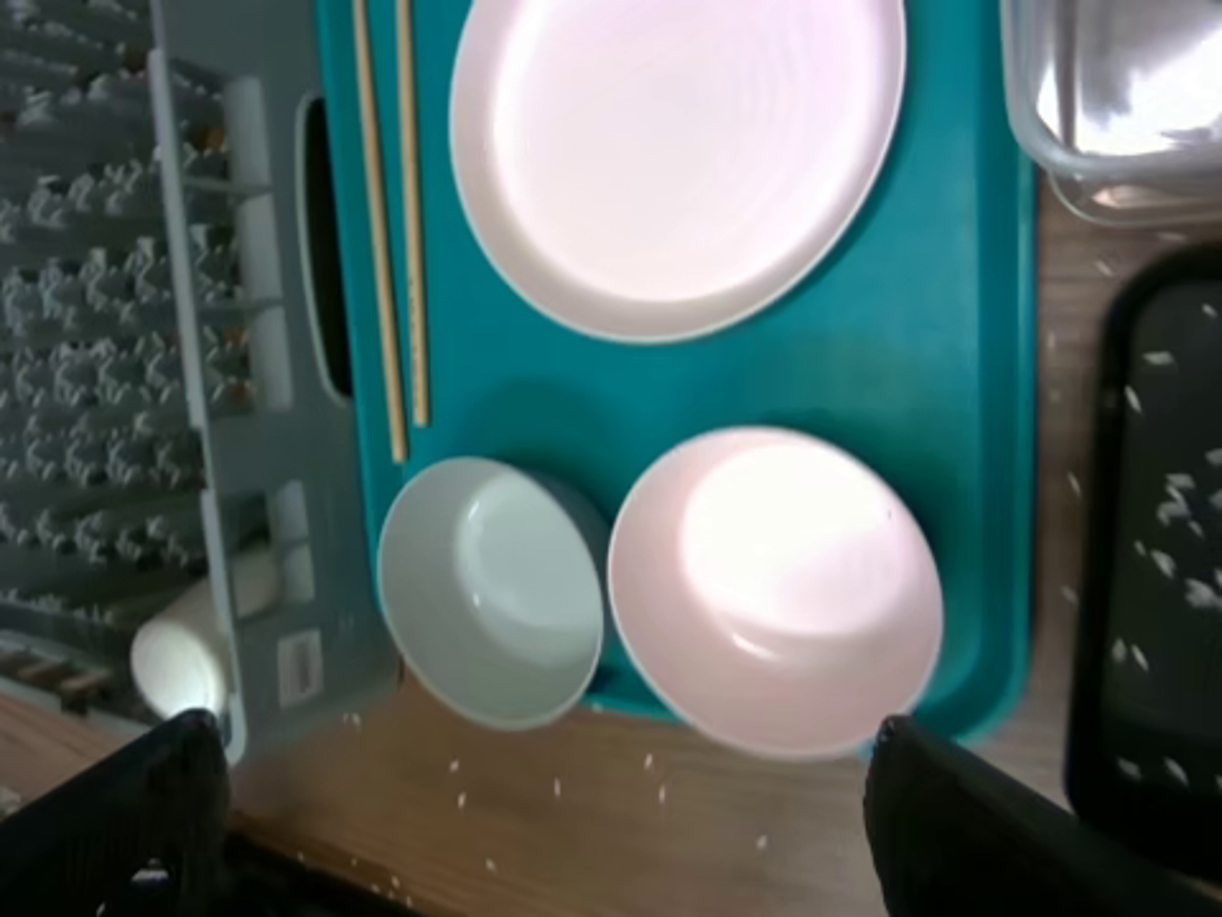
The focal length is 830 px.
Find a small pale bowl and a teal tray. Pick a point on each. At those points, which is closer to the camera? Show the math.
Small pale bowl: at (772, 576), depth ≈ 33.5 cm
Teal tray: at (887, 360), depth ≈ 30.3 cm
Depths: 30.3 < 33.5
Closer: teal tray
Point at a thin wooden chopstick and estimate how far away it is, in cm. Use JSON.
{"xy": [393, 357], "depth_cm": 42.2}
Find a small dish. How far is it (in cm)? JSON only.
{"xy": [670, 126], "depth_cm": 33.1}
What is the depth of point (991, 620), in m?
0.295
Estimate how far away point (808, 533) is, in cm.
32.4
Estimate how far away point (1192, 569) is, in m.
0.264
